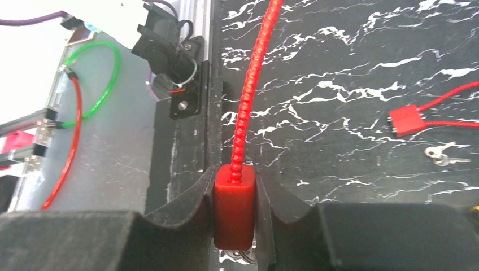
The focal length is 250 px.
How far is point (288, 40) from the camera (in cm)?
44.5
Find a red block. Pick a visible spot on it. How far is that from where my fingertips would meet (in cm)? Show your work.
Where the fingertips would meet: pixel (236, 169), depth ~ 14.9 cm
Red block: pixel (233, 195), depth ~ 10.4 cm
Forward = object depth - fingertip depth = 10.4 - 14.9 = -4.5 cm
Right of the fingertips ~ -0.1 cm
Down from the fingertips ~ 0.5 cm
Total distance = sqrt(forward**2 + right**2 + down**2) = sqrt((-4.5)**2 + (-0.1)**2 + 0.5**2) = 4.5 cm
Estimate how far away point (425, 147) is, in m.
0.298
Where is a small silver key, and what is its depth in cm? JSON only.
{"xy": [433, 152], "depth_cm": 29.2}
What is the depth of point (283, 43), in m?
0.447
